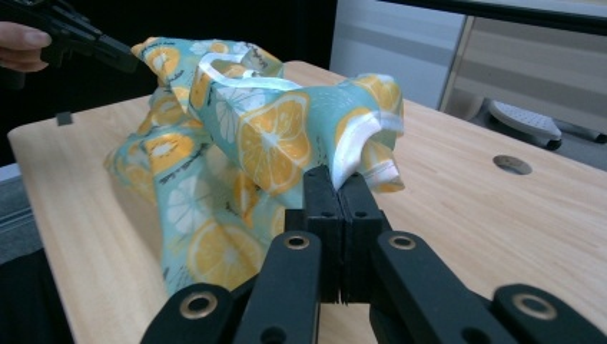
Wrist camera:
(1) camera to the surface at [93, 144] longer than camera to the surface at [145, 220]? Return a boolean.
Solution: true
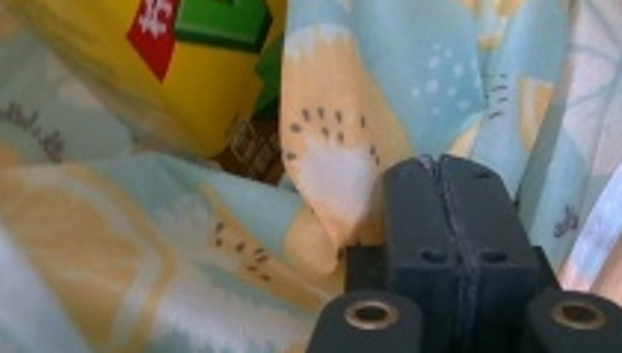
(2) camera to the surface at [573, 330] longer than camera to the printed cloth located at [336, 161]? Return a boolean.
Solution: false
